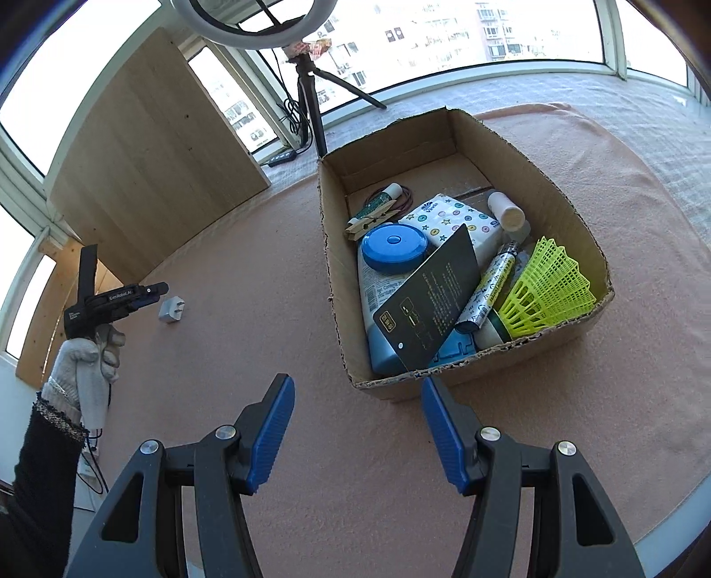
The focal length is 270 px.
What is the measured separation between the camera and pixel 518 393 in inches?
6.13

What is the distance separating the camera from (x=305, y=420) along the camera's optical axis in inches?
8.35

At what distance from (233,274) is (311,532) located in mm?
325

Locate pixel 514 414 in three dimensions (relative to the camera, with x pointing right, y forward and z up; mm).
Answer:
(105, 151, -70)

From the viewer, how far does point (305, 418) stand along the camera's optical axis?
0.21 m

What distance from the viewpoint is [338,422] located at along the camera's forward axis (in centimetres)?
20.0

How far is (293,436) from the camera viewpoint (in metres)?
0.21

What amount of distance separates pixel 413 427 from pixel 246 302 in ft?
0.78

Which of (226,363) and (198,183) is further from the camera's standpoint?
(198,183)

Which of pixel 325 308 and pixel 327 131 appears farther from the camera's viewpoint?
pixel 327 131

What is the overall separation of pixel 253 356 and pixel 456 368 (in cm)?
21.2

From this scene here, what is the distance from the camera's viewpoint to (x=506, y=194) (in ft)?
0.70

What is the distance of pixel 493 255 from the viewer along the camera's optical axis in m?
0.19

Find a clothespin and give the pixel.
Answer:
(371, 220)

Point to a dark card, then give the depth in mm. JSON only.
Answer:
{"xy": [429, 303], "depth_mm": 157}

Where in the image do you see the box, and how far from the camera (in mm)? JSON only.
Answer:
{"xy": [333, 267], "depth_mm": 192}

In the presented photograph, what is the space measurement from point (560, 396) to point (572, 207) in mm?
125

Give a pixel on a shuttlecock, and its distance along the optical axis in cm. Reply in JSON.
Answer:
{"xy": [549, 289], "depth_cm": 12.8}

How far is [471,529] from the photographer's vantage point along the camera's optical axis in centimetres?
4.3

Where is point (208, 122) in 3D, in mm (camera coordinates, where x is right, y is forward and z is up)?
(-247, 329, 311)

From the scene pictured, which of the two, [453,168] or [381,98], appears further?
[381,98]

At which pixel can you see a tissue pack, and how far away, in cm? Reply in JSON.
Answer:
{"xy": [449, 220], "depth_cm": 20.0}

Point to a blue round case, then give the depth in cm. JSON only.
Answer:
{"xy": [393, 247], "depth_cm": 19.5}
